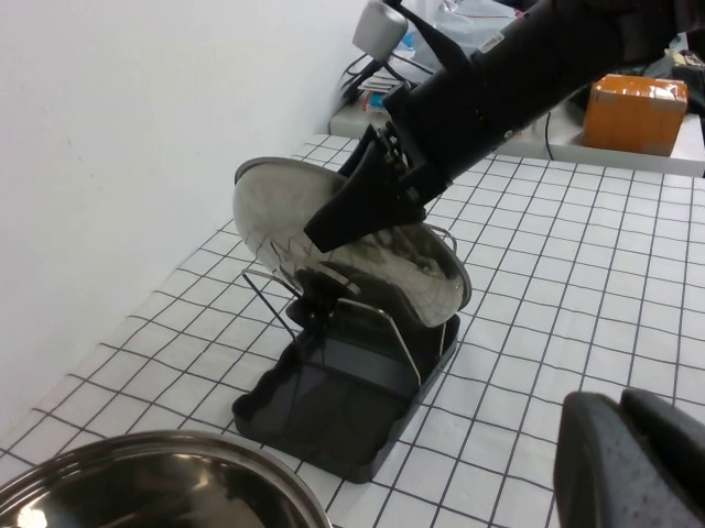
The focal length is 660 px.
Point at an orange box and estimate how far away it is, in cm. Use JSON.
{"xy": [637, 103], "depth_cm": 95.1}
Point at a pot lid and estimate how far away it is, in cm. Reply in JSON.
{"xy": [275, 216], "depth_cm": 51.1}
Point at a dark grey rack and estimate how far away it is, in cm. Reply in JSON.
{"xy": [329, 424], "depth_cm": 59.7}
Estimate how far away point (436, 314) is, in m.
0.534
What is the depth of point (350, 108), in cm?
120.3
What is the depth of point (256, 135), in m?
0.934
